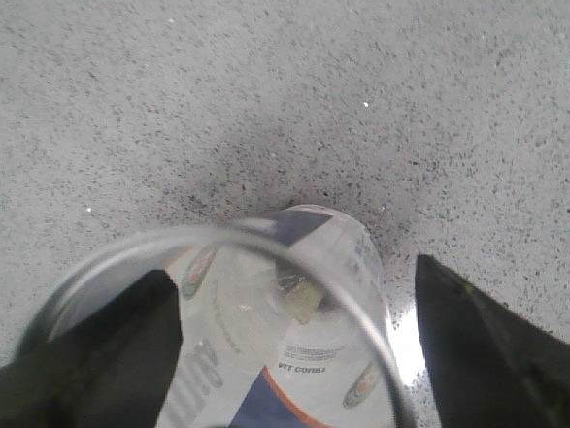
i need the depth for the point at [22, 37]
Answer in a sentence.
Answer: The camera is 332 mm from the point at [22, 37].
Give me the depth of the point at [136, 150]. Tell me briefly.
Answer: Depth: 316 mm.
For the log: distance between the point at [136, 150] and the point at [300, 125]? Answer in a sentence.
Answer: It comes to 110 mm.
What is the depth value of the point at [300, 125]? Tell me briefly.
Answer: Maybe 309 mm.
Estimate the distance from the camera to the point at [315, 106]. Tell me briefly.
Answer: Roughly 309 mm.
Depth estimate for the point at [4, 326], please. Answer in a sentence.
Answer: It's roughly 307 mm from the lens.
